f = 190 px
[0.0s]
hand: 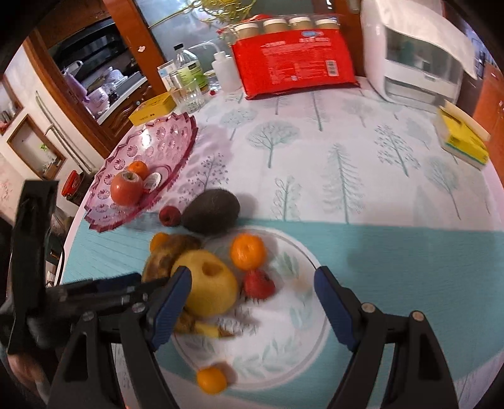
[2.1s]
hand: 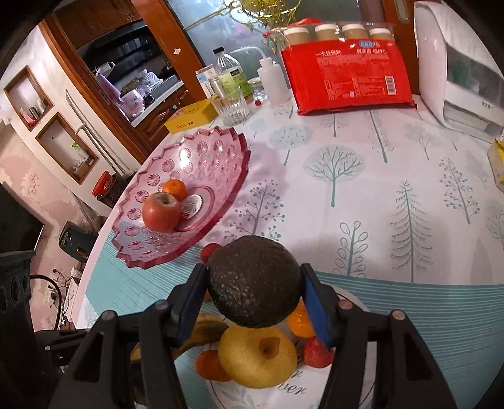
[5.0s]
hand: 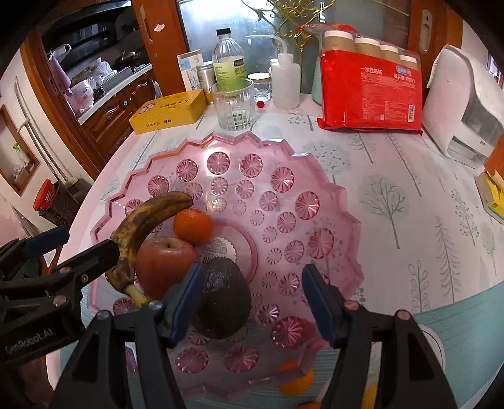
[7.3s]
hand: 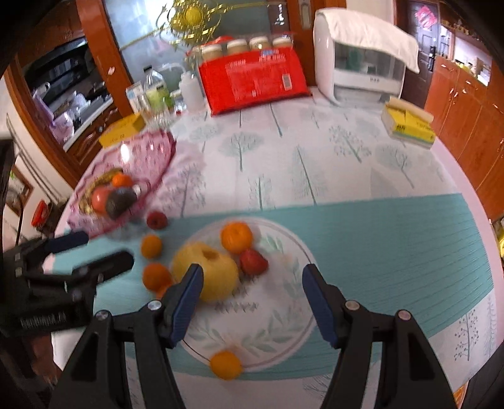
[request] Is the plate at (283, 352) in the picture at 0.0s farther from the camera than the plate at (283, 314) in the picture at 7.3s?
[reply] No.
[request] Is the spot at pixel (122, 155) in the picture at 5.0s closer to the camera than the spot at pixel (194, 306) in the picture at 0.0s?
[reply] No.
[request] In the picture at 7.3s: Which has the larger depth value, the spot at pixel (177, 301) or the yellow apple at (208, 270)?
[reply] The yellow apple at (208, 270).
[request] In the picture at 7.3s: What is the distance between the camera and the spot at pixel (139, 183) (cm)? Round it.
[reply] 36 cm.
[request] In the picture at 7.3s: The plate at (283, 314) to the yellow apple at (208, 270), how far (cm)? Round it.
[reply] 10 cm.
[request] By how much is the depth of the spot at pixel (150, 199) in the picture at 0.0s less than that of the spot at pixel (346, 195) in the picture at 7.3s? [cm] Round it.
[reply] 5 cm.
